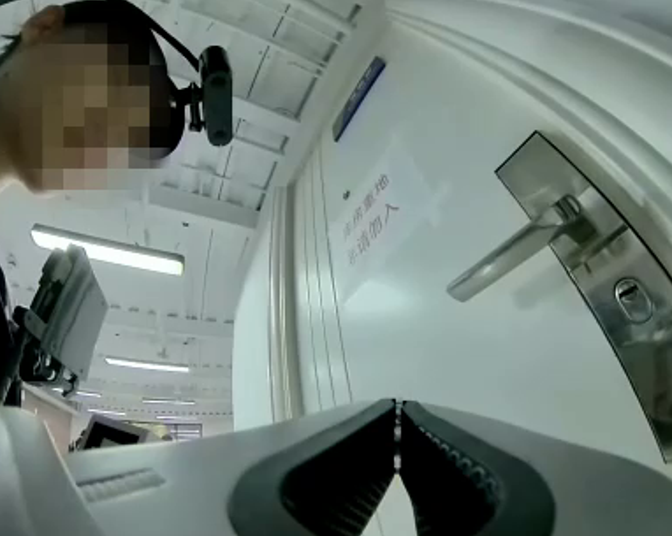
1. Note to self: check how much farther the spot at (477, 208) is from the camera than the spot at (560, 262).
about 10.5 cm
